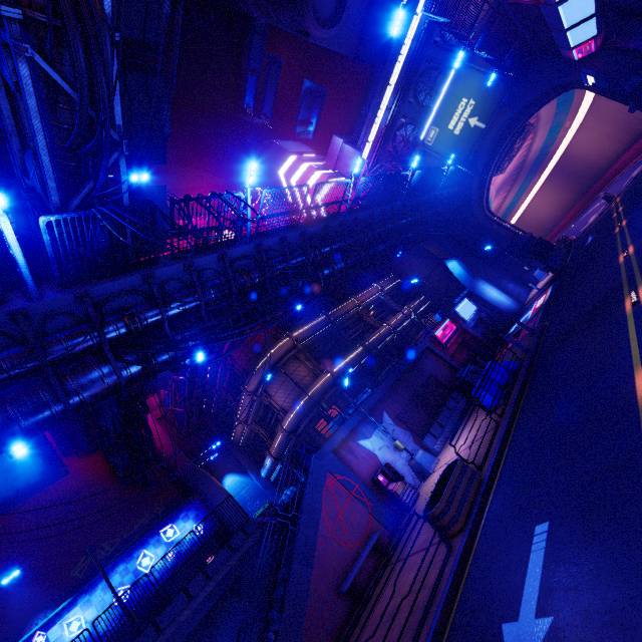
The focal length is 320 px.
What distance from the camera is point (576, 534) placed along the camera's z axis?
5477 millimetres

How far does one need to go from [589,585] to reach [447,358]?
773 inches

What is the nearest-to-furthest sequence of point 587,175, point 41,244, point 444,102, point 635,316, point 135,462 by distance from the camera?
point 635,316, point 41,244, point 135,462, point 444,102, point 587,175

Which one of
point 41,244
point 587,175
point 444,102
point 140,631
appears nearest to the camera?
point 41,244

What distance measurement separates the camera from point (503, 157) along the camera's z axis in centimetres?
3556

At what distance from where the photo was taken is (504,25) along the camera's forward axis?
19.8m

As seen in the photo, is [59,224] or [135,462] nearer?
[59,224]

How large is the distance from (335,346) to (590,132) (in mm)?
43479

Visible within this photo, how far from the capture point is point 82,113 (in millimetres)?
7578

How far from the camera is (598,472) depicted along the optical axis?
19.9 feet

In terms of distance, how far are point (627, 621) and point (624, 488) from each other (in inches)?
84.4

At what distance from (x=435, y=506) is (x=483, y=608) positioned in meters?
2.77

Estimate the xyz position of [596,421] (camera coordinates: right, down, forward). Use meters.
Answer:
(6.27, 2.30, 7.31)

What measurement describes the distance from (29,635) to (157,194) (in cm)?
2411

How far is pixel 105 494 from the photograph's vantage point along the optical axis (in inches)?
894

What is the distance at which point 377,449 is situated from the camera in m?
16.7

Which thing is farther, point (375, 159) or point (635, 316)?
point (375, 159)

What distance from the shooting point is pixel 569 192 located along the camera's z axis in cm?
5291

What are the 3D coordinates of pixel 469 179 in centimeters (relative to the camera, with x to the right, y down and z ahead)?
(1562, -1488, 3366)

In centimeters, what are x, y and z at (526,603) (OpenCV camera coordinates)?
(341, 470, 534)

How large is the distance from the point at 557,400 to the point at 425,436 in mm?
8677

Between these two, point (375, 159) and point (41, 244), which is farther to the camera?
point (375, 159)

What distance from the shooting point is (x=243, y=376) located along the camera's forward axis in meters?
28.2
